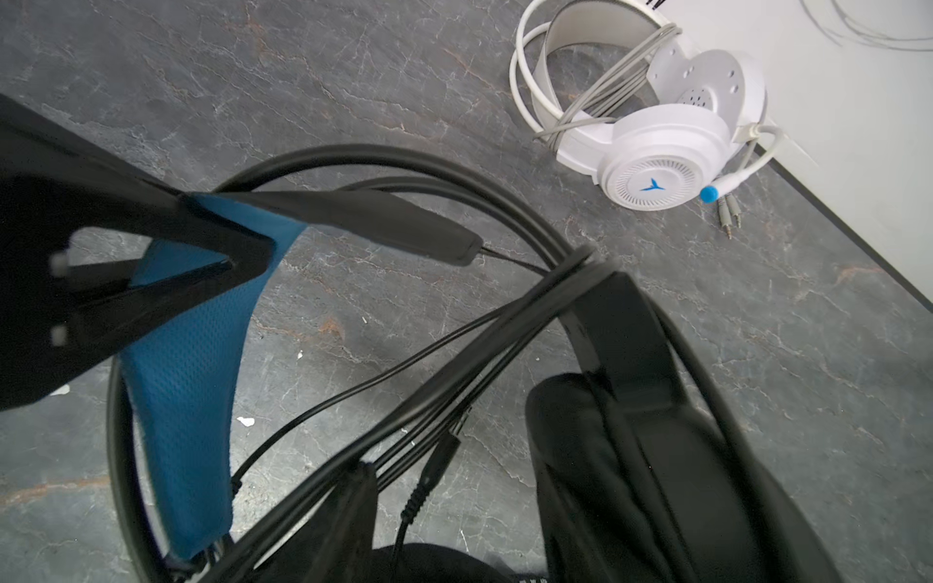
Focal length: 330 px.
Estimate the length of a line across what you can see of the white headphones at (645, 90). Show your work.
True size ≈ 15.6 cm
Opposite edges: (600, 186), (676, 27)
Size in the image = √((676 − 600)² + (186 − 27)²) = 176 px
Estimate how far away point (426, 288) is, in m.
0.275
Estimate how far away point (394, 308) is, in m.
0.268
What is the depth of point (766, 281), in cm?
34.6
